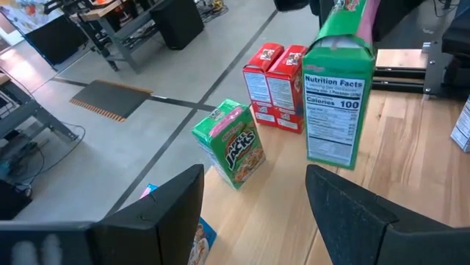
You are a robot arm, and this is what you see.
Question: For someone being photographed and looking back at this camera, is the green cardboard cereal box located at x=338, y=63 on their right or left?
Answer: left

Question: Trimming one side off the image so that the green cardboard cereal box located at x=338, y=63 is cut out, which side goes, the left or right?
Answer: right

